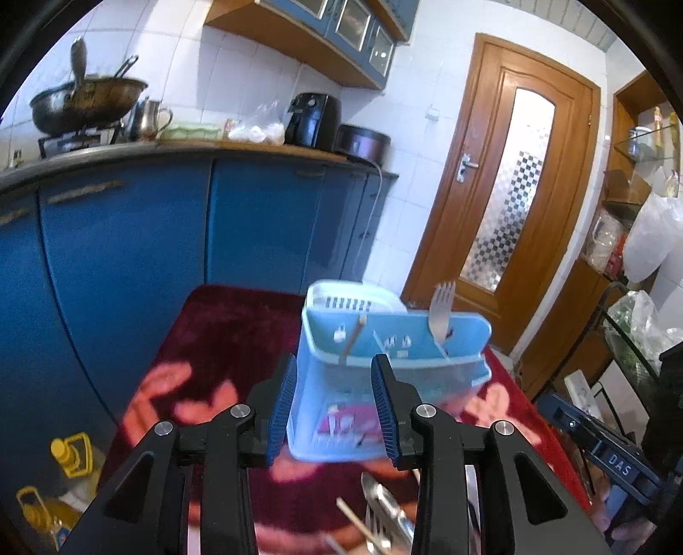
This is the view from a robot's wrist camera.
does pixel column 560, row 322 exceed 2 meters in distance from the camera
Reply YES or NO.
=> NO
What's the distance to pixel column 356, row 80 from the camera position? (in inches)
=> 47.3
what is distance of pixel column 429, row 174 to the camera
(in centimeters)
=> 138.5
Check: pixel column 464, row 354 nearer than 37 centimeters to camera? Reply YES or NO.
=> YES
